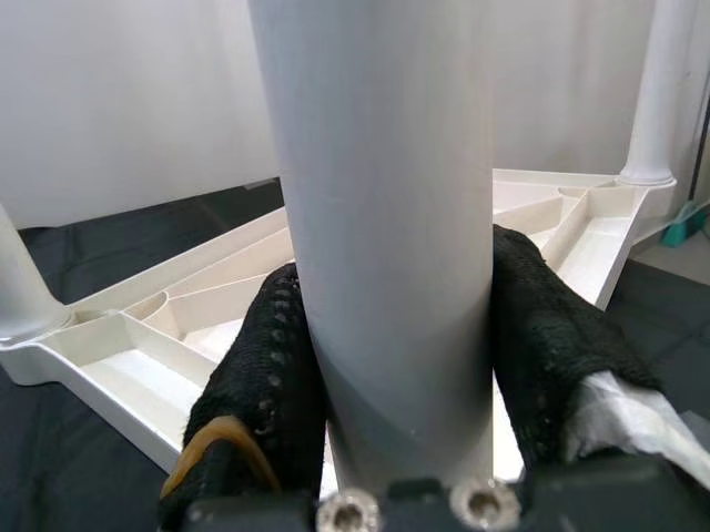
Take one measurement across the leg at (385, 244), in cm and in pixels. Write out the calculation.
Real span ≈ 3.0 cm
Edge pixels: (294, 246), (492, 242)
Span in pixels = √((492 - 294)² + (246 - 242)²) = 198 px
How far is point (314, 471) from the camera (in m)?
0.069
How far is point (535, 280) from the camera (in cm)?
7.1
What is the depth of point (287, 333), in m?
0.069
